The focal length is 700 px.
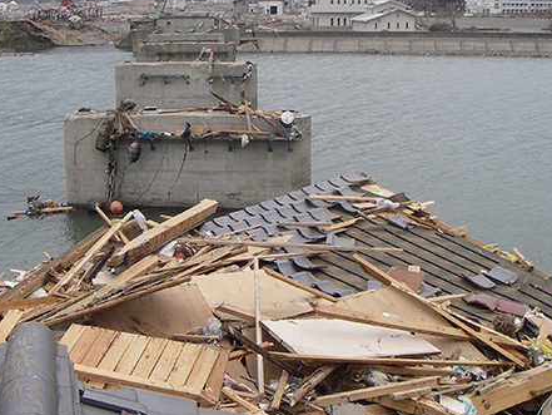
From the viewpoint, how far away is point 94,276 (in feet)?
36.5

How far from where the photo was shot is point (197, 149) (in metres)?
26.9

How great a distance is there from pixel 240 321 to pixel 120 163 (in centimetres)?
1966

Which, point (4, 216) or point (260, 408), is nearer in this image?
point (260, 408)

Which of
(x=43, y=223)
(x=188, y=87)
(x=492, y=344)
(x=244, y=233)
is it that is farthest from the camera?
(x=188, y=87)

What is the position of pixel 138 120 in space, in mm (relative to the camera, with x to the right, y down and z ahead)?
(-5388, -3380, 27054)

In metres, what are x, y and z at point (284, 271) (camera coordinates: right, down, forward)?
(0.14, 1.01, 11.12)

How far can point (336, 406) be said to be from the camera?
704 centimetres

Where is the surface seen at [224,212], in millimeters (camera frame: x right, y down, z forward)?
(-2038, 197, 27594)

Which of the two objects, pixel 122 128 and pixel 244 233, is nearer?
pixel 244 233

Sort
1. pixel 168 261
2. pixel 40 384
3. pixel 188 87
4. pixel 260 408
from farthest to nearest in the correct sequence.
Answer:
pixel 188 87
pixel 168 261
pixel 260 408
pixel 40 384

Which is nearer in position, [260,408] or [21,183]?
[260,408]

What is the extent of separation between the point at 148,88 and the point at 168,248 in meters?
21.9

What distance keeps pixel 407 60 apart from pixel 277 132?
5371 cm

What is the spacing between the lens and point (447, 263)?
13131 mm

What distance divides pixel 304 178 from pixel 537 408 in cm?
1951

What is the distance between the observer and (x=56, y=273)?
457 inches

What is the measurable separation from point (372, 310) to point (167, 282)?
2747 millimetres

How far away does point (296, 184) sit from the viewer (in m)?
27.1

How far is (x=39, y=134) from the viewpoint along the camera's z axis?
3917 cm

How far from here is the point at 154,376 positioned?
7041 mm

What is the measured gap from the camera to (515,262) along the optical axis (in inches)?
569

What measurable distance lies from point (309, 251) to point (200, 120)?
15.9 m
